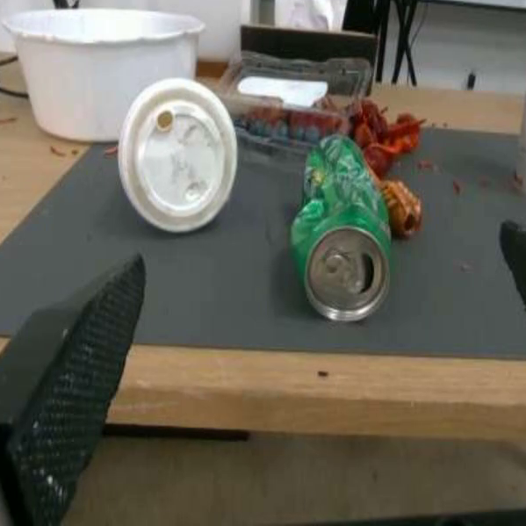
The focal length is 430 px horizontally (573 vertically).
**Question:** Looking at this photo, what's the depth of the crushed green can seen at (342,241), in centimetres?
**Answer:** 26.2 centimetres

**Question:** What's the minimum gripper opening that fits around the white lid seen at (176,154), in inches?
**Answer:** 3.6 inches

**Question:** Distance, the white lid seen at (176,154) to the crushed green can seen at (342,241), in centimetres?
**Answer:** 14.2 centimetres

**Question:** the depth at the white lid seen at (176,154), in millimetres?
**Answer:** 326 millimetres

